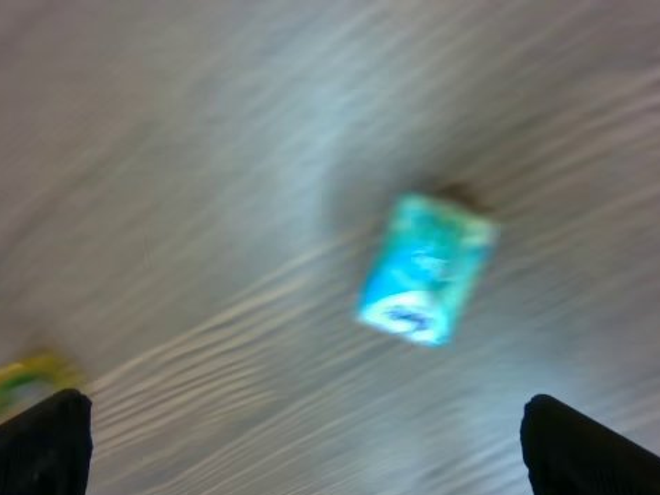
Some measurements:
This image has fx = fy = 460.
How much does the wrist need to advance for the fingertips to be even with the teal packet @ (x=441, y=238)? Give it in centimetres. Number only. 13.0
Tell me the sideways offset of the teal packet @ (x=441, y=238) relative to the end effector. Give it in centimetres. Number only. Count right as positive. 5.9
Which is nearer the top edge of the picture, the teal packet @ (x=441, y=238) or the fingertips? the teal packet @ (x=441, y=238)
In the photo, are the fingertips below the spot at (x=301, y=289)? yes
